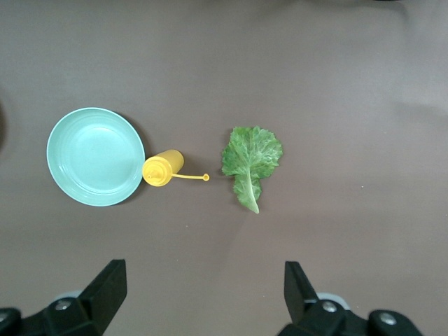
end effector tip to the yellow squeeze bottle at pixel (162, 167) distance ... 27.2 cm.
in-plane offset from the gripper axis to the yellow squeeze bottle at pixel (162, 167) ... Left by 8.3 cm, up by 3.3 cm.
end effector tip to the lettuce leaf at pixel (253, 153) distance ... 39.2 cm.
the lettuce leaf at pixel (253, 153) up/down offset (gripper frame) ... Up by 4.7 cm.
